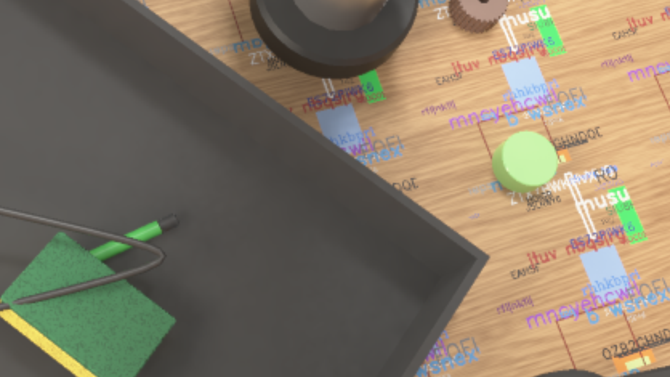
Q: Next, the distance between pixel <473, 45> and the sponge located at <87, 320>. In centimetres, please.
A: 37.4
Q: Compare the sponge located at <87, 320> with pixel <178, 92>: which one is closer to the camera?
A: sponge located at <87, 320>
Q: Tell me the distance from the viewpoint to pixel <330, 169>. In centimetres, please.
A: 68.5
